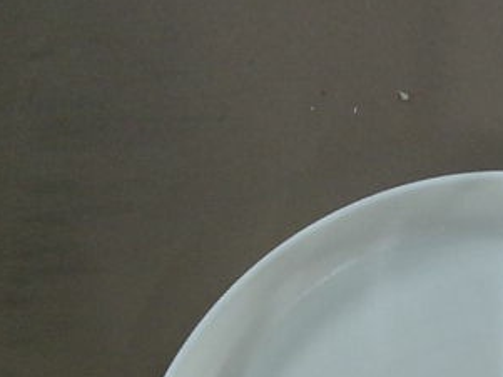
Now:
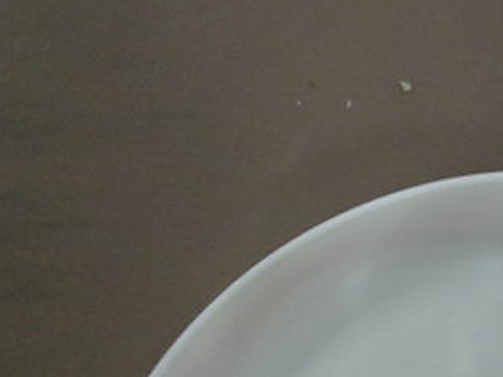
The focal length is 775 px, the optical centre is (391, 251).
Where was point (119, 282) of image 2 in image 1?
[157, 260]
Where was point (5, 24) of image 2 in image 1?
[61, 36]
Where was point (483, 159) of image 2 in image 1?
[469, 159]
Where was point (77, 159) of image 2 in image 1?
[122, 154]
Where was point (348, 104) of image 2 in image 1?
[354, 110]
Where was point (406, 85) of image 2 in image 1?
[404, 95]
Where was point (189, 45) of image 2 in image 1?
[219, 58]
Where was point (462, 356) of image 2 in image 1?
[448, 325]
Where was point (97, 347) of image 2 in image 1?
[138, 315]
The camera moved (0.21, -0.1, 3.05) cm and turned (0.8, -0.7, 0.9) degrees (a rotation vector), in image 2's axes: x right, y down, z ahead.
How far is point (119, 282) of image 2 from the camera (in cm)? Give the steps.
In image 1: (157, 260)
Lens distortion: small
With the camera's turn undone = (157, 260) rotated by (-0.8, 0.7, -0.9) degrees = (167, 274)
Disparity in x = 167 - 119 = 48 px
Pixels from centre = 167 - 391 = -224 px
Depth = (focal length · move right - pixels from centre · move ahead) / disparity = (775 · 0.21 - (-224) · 3.05) / 48 = (162.75 - (-683.2)) / 48 = 845.95 / 48 = 17.6 cm
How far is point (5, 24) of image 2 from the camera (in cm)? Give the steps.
In image 1: (61, 36)
Lens distortion: small
With the camera's turn undone = (61, 36) rotated by (-0.8, 0.7, -0.9) degrees = (70, 54)
Disparity in x = 70 - 5 = 65 px
Pixels from centre = 70 - 391 = -321 px
Depth = (focal length · move right - pixels from centre · move ahead) / disparity = (775 · 0.21 - (-321) · 3.05) / 65 = (162.75 - (-979.05)) / 65 = 1141.8 / 65 = 17.6 cm
